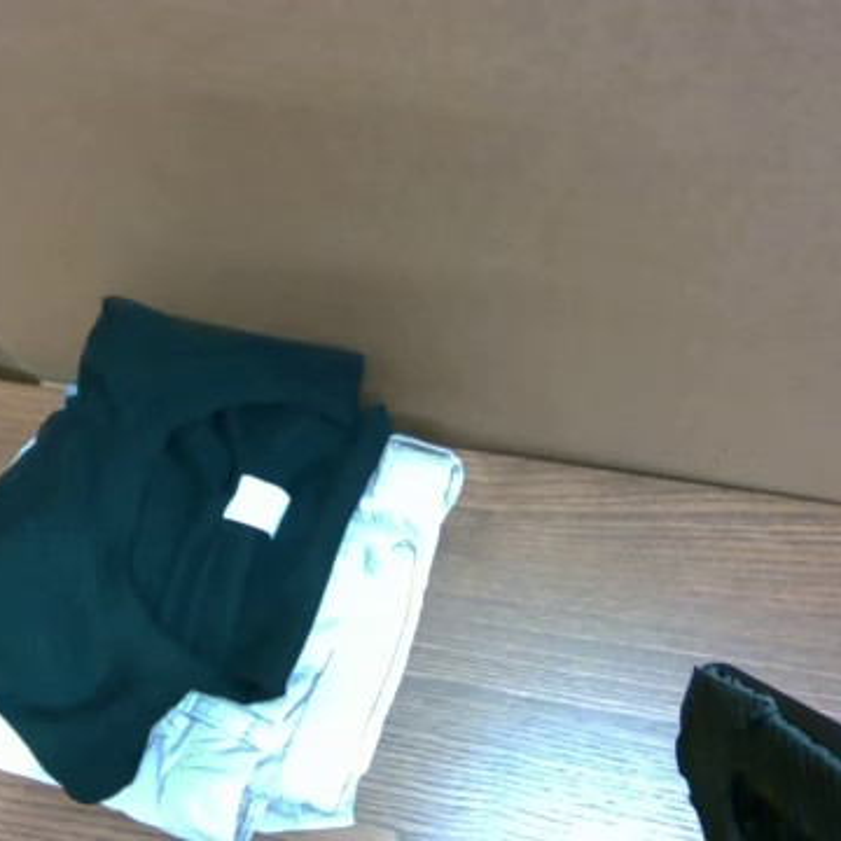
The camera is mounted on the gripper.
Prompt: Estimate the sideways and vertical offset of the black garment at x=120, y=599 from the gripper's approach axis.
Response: left: 10.0 centimeters, down: 17.1 centimeters

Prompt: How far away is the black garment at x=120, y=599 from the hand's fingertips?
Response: about 30.1 centimeters

